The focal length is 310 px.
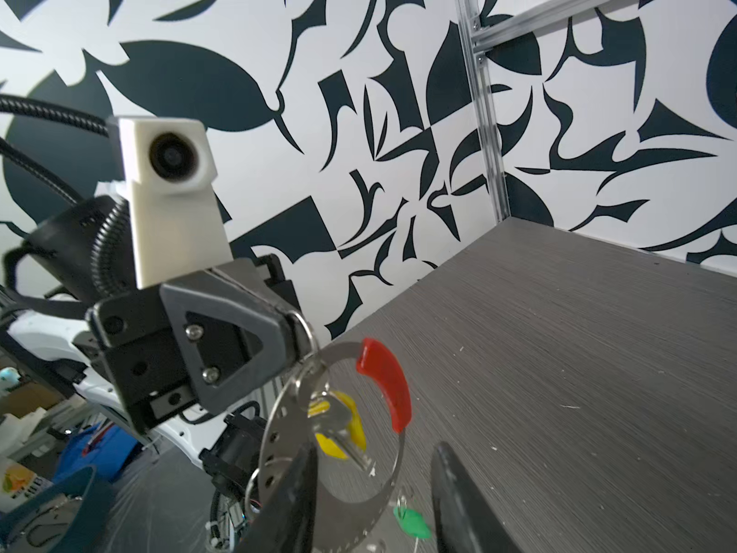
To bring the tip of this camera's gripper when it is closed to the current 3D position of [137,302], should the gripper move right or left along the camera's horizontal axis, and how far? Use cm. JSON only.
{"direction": "left", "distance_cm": 10.9}

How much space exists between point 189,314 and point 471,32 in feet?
2.642

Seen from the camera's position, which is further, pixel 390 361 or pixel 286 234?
pixel 286 234

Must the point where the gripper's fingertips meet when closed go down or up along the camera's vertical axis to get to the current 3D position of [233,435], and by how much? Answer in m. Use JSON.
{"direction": "down", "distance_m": 0.151}

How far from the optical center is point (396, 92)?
2.251 feet

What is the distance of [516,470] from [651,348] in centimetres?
26.0

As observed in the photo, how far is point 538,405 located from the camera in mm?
433

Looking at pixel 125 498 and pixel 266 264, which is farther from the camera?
pixel 125 498

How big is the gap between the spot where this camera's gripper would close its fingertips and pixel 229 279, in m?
0.103

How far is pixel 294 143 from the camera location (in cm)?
63.8

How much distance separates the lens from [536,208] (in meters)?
0.785

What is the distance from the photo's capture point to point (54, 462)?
850 millimetres

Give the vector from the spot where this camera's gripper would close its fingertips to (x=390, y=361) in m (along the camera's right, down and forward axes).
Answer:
(0.008, -0.019, 0.031)

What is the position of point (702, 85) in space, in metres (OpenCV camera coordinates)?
(0.467, -0.249, 0.424)

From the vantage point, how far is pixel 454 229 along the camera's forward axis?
86.8 centimetres

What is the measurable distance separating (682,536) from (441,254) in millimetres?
664

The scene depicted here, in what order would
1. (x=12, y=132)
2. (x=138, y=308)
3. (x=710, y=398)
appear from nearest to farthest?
(x=138, y=308) → (x=710, y=398) → (x=12, y=132)

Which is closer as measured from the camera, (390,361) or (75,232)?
(390,361)

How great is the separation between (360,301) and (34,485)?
0.765 meters

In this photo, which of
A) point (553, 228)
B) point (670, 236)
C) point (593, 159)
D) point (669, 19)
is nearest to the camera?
point (669, 19)

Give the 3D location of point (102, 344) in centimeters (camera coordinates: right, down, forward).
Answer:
(-12.0, 2.9, 14.2)

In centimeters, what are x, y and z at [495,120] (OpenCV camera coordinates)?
(31.8, -36.5, 77.0)

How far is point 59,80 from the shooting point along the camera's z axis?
0.485 meters

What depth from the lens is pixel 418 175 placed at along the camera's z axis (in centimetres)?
77.4

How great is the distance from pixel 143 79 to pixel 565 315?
0.801 m

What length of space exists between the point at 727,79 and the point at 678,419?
0.419 metres

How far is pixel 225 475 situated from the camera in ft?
1.310
